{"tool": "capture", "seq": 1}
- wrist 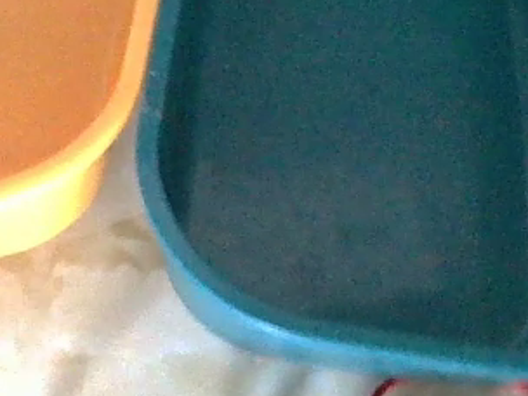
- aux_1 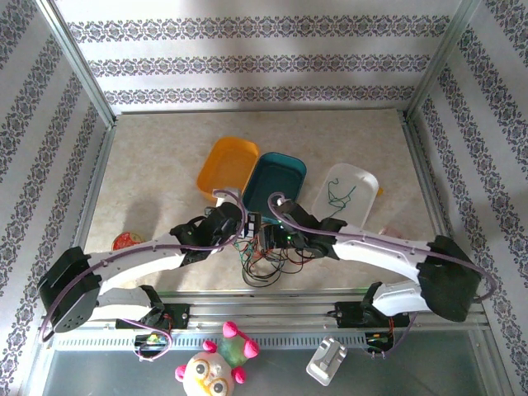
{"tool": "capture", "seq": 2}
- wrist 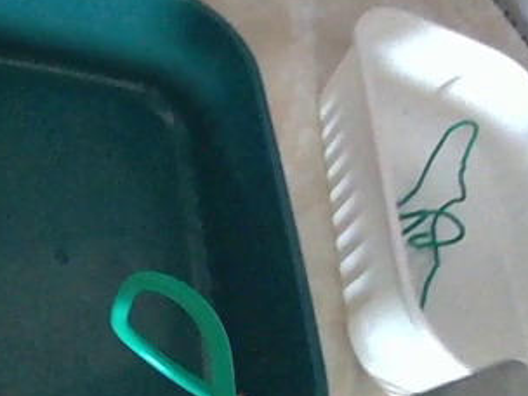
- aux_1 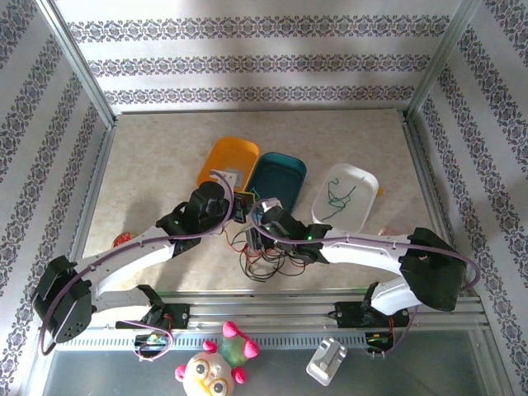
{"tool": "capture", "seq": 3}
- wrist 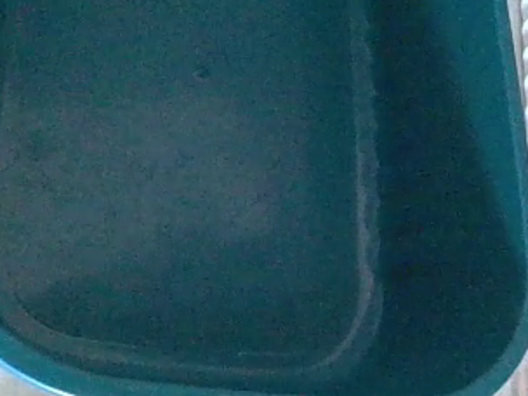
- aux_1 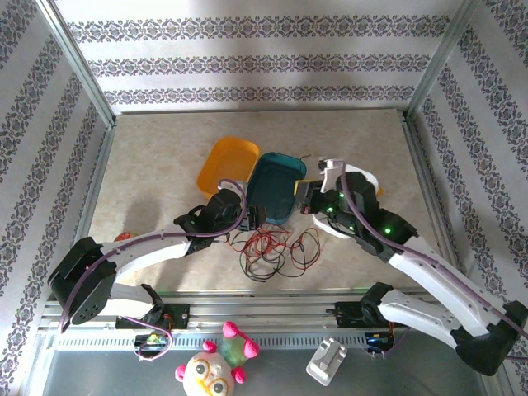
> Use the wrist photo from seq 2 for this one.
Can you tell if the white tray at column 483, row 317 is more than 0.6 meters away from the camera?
No.
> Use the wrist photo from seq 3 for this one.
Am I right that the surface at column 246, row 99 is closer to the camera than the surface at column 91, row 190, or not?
No.
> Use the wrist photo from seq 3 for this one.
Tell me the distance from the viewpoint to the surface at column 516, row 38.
It's roughly 0.328 meters from the lens.
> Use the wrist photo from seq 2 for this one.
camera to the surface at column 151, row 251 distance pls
Somewhere near 0.324 meters.
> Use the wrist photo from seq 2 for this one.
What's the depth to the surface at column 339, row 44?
About 0.496 meters.
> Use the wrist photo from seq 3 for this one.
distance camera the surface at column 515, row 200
0.200 meters, roughly.
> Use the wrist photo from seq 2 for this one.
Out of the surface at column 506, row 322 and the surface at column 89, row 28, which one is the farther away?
Farther: the surface at column 506, row 322
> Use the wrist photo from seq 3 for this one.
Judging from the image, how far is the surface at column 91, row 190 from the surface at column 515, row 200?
Roughly 0.126 meters in a straight line.
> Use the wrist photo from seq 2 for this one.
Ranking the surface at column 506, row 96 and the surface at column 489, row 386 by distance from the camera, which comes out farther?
I'd go with the surface at column 506, row 96.
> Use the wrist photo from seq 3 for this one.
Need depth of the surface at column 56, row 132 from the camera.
Somewhere near 0.211 meters.
